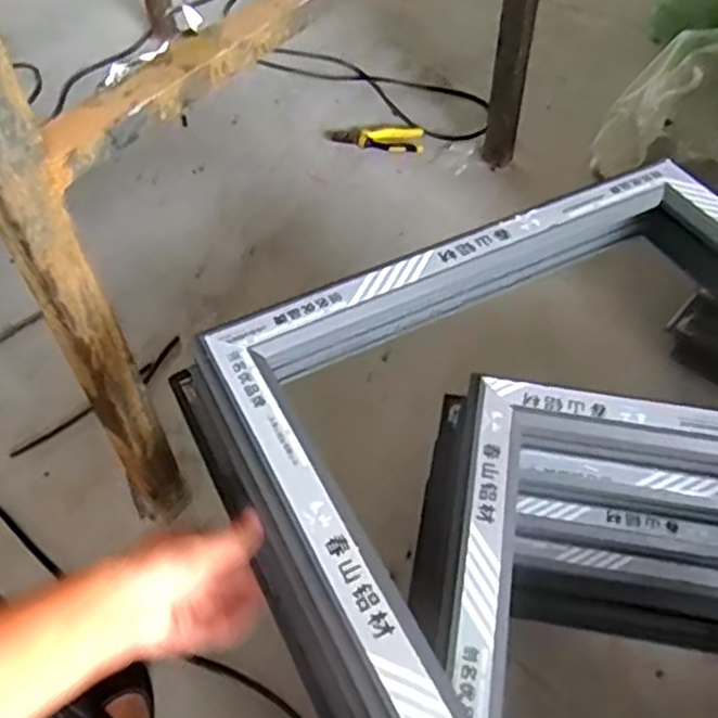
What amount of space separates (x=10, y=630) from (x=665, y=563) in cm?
64.0

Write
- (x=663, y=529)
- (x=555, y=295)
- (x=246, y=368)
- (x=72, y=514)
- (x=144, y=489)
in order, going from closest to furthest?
(x=246, y=368) < (x=663, y=529) < (x=144, y=489) < (x=72, y=514) < (x=555, y=295)

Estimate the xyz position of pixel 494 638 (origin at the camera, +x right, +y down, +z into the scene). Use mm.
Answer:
(93, 192, 499)

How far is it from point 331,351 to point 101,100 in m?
0.30

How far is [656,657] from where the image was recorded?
2.842 ft

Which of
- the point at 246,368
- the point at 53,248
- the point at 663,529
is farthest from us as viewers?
the point at 663,529

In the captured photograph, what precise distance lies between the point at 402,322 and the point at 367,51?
1.30m

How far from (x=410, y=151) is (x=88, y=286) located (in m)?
0.96

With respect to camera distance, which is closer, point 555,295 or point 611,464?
point 611,464

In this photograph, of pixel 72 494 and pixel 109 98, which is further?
pixel 72 494

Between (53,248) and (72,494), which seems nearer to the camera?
(53,248)

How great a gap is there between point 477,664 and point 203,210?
3.597ft

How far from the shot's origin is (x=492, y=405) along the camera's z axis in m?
0.62

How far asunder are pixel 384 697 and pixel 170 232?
109.2 centimetres

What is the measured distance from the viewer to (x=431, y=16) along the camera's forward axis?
1985 millimetres

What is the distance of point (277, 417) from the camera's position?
1.739ft

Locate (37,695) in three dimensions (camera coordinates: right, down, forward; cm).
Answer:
(-17.4, 18.3, 39.4)

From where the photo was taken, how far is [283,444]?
1.692 feet

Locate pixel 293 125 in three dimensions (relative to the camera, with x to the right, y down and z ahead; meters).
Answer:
(-0.139, -0.496, 1.542)

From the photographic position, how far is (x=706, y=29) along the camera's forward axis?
1417 mm

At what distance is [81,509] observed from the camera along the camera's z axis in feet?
3.45

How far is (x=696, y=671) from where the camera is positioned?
0.86 metres

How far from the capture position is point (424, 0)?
6.444 ft
